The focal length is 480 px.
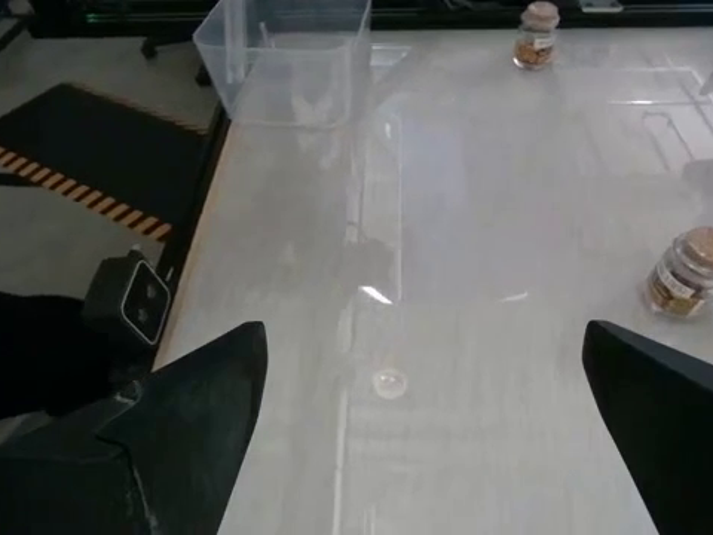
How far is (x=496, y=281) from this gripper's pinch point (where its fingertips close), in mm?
253

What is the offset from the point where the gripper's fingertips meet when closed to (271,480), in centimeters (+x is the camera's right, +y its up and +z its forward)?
(-6.6, -10.1, 16.5)

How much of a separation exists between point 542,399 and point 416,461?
3.43 inches

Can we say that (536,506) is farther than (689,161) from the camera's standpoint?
No

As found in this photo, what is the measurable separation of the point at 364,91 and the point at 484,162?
16.4 centimetres

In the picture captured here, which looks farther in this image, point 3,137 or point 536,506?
point 3,137

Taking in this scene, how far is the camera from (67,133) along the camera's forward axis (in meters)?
1.98

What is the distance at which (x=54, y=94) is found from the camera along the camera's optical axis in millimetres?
2176

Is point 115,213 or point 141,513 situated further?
point 115,213

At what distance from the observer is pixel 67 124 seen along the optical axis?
2018 mm

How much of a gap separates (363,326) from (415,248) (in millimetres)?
79

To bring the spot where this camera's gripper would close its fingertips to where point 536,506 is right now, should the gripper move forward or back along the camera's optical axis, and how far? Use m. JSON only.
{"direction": "forward", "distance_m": 0.145}

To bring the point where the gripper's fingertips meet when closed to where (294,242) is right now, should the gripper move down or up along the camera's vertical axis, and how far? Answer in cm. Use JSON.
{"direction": "up", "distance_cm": 3.7}

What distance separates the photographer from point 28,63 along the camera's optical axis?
237.0 cm

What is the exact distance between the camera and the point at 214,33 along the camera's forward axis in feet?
1.53

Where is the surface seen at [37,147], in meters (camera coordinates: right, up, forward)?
(-1.212, 0.457, 1.925)

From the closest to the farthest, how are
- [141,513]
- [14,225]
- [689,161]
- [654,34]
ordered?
[141,513], [689,161], [654,34], [14,225]

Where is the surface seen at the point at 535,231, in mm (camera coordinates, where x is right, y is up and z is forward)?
(142, 29, 375)

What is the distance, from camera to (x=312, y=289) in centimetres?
35.4

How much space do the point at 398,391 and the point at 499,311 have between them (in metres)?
0.09

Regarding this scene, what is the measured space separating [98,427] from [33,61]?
9.594 ft

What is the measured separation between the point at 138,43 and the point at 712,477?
112.36 inches

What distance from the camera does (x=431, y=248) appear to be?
1.216 ft

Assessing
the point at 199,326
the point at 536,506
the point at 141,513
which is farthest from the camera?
the point at 199,326

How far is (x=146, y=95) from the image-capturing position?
2121 mm

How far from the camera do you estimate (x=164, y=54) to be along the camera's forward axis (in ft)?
7.75

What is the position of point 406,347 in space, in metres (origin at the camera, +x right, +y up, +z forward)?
(0.033, -0.052, 0.319)
